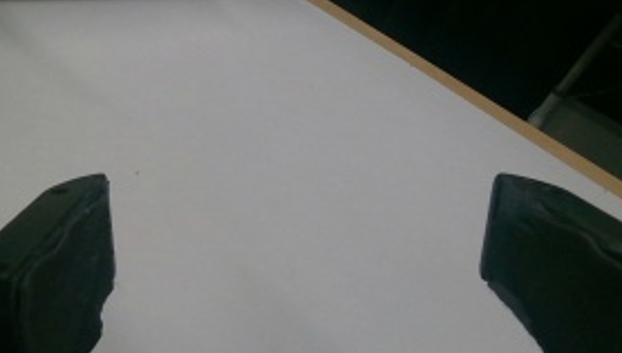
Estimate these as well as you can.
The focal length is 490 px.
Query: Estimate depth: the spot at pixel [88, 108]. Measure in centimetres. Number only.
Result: 26.1
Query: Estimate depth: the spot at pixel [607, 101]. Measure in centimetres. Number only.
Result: 174.3
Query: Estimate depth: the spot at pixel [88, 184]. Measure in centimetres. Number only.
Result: 8.6
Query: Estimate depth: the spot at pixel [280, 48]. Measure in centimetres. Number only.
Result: 42.0
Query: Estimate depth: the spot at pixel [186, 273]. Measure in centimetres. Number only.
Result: 20.4
